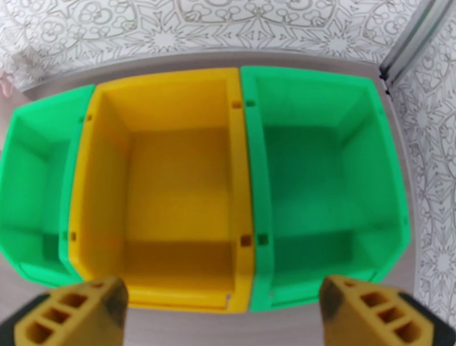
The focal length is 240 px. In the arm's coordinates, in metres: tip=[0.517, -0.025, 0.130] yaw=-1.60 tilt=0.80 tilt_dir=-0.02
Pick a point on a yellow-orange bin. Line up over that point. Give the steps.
Yellow-orange bin: pixel (160, 218)
Where the gripper would land: (231, 280)
Offset right in the image ≈ -0.064 m
Offset up in the image ≈ 0.047 m
Image right, in the arm's axes = (cos(yaw), sin(yaw)) = (cos(-1.60), sin(-1.60)) = (-0.029, -1.000)
Image up, in the arm's axes = (-sin(yaw), cos(yaw)) = (1.000, -0.029)
Move = offset right × image right + offset up × image up = -0.064 × (-0.029, -1.000) + 0.047 × (1.000, -0.029) = (0.049, 0.063) m
Goal = tip + move = (0.517, -0.025) + (0.049, 0.063) = (0.566, 0.038) m
Distance to move = √(0.049² + 0.063²) = 0.080 m
Already lined up (within 0.02 m)? 0.080 ≥ 0.02, so no
